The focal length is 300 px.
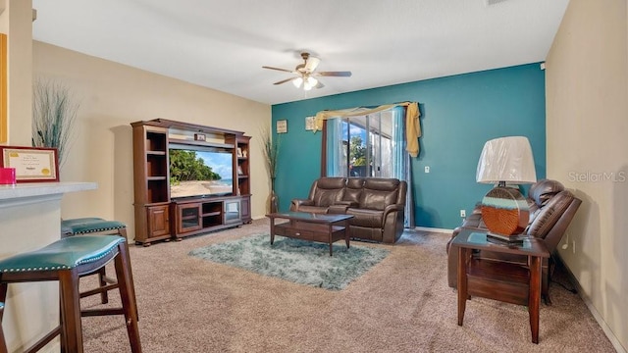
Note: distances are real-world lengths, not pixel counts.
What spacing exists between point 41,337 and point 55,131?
9.10 ft

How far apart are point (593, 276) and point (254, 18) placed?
11.8 ft

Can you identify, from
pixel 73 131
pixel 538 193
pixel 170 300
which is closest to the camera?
pixel 170 300

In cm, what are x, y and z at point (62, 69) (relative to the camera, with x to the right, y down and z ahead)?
(-314, -134, 368)

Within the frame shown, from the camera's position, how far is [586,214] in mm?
2314

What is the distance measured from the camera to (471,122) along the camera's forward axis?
4.70m

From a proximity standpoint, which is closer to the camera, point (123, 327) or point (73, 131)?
point (123, 327)

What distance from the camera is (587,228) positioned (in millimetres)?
2283

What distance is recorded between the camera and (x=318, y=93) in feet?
19.5

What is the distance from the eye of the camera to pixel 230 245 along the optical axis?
13.2 ft

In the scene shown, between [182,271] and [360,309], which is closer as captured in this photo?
[360,309]

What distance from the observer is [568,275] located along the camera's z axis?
2680 millimetres

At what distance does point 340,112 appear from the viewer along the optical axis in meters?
5.82

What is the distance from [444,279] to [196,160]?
13.2ft

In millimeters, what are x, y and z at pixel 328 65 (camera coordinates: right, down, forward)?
(212, -1660, 4398)

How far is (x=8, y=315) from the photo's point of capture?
1304 mm

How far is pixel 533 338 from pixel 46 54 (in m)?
5.43

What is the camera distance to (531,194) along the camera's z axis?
3.41 m

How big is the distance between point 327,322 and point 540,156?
406 cm

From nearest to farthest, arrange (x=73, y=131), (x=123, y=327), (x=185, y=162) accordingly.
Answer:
(x=123, y=327) < (x=73, y=131) < (x=185, y=162)

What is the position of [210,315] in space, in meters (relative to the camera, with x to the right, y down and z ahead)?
(-0.74, 0.99, 2.11)

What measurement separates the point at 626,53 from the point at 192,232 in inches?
193

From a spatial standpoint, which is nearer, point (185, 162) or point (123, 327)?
point (123, 327)
